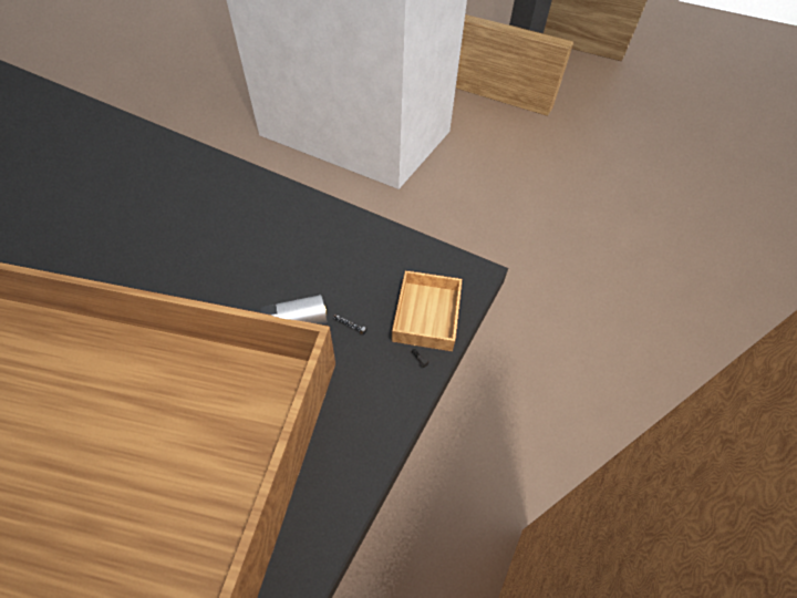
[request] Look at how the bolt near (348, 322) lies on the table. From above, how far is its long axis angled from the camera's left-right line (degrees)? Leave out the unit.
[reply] 29
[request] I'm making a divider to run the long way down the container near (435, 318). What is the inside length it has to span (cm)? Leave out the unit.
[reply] 7.5
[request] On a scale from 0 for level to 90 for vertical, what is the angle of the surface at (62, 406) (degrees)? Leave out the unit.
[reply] 0
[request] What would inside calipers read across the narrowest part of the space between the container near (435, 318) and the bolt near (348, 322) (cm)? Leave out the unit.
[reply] 2.8
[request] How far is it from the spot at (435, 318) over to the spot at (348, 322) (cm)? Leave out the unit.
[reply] 9.2
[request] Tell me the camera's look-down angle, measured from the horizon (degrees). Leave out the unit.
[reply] 53
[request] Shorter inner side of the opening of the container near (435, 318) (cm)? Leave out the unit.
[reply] 5.8
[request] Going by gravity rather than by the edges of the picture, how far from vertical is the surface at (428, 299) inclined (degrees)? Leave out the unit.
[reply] 90
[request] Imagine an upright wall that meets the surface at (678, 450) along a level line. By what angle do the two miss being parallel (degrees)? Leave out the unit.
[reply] 0
